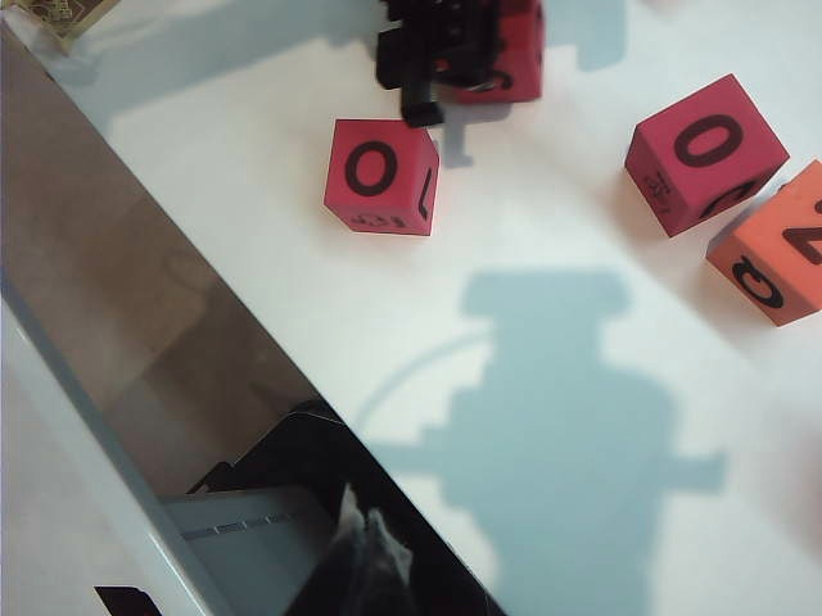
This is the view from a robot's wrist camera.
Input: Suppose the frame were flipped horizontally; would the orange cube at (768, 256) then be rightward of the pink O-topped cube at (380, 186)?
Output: no
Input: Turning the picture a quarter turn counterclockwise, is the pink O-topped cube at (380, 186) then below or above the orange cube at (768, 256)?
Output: below
